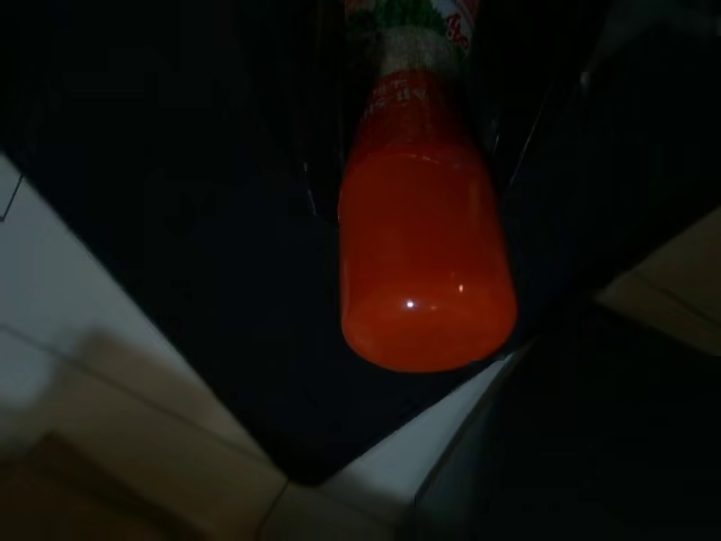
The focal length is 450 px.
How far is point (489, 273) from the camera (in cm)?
6.3
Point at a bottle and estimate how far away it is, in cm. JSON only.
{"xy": [429, 298], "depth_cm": 6.1}
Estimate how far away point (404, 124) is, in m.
0.068
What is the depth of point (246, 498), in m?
0.796
